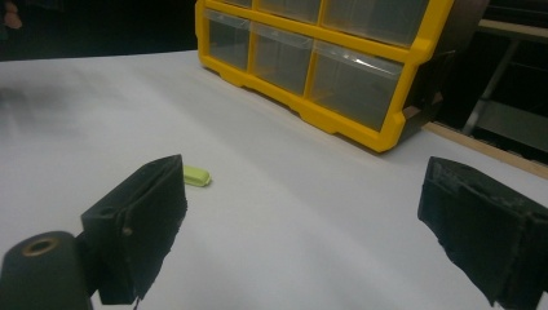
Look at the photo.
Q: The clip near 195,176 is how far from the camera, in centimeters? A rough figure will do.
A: The clip near 195,176 sits about 24 centimeters away.
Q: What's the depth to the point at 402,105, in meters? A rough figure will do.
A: Maybe 0.30 meters.
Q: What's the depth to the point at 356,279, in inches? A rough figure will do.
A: Maybe 7 inches.
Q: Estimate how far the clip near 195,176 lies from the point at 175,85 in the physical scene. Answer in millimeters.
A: Roughly 258 millimeters in a straight line.
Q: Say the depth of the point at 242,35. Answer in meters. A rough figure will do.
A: It's roughly 0.44 meters from the lens.
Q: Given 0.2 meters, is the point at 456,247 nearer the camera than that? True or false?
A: true
